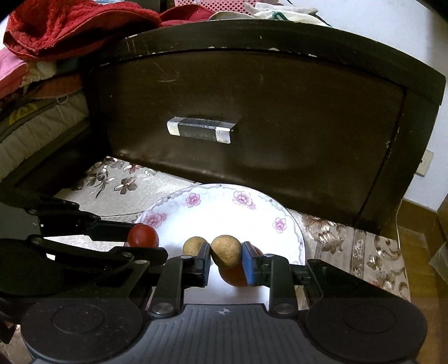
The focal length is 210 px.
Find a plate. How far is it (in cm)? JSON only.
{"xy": [209, 211], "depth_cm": 25.3}
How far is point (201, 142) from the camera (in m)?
0.270
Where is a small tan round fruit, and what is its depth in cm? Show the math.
Pixel: (226, 248)
Edges: (226, 235), (226, 268)
Size in the image = 268 - 235 = 33 px
Physical size ≈ 2.2 cm
Depth = focal length * physical size / size in the image = 210 * 2.2 / 33 = 14.0 cm
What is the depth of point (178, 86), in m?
0.228
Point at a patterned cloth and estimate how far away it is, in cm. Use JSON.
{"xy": [115, 190], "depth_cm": 30.4}
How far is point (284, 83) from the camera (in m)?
0.179
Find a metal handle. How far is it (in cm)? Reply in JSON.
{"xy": [213, 130], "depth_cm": 22.9}
